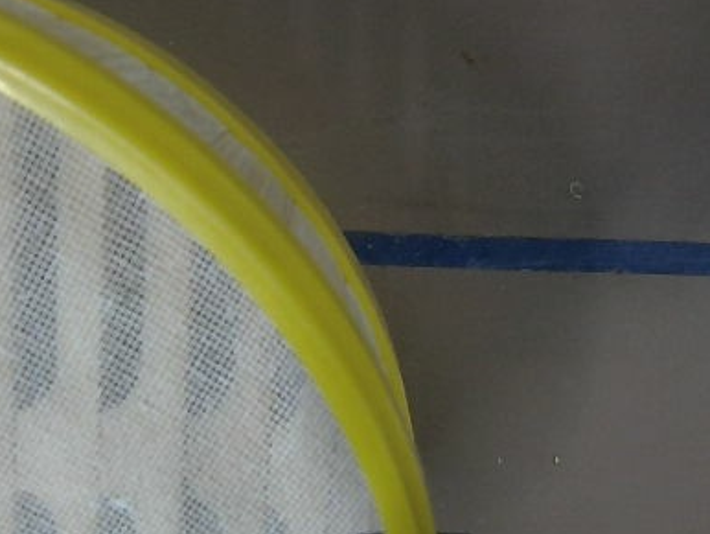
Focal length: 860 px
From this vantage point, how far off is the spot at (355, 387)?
About 11.6 centimeters from the camera.
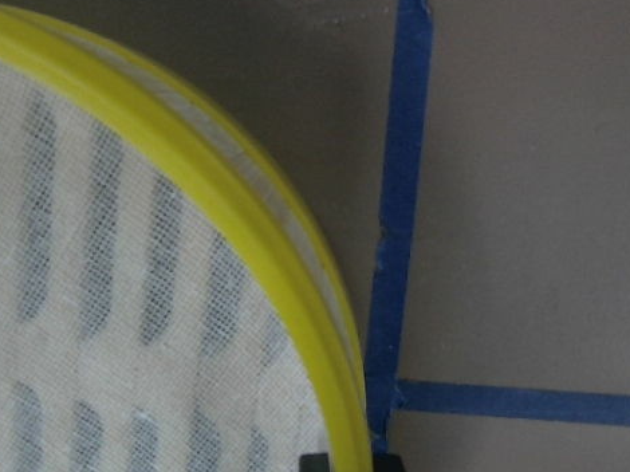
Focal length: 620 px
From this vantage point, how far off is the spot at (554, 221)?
About 17.4 centimeters from the camera.
